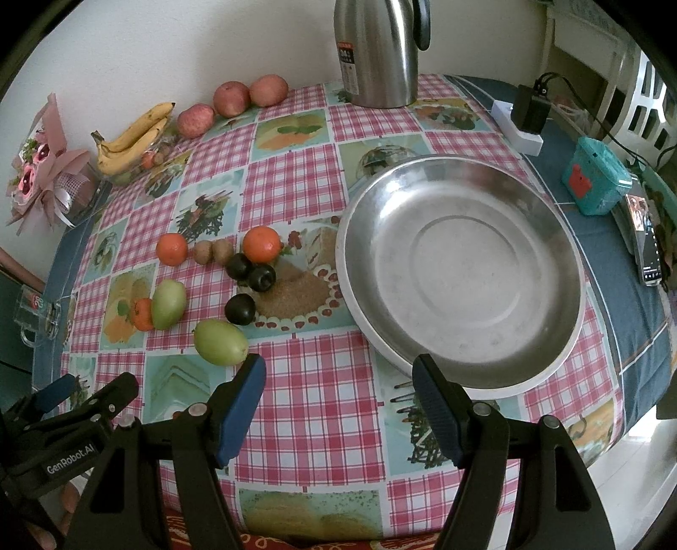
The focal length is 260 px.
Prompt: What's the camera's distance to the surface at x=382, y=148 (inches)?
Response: 11.3

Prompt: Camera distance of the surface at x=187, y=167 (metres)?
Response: 0.345

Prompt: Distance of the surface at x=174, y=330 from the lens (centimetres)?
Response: 23.4

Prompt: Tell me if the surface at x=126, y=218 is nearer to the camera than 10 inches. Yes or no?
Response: no

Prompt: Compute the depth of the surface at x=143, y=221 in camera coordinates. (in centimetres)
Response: 31.9

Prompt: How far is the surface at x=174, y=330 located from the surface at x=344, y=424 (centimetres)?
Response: 19.6

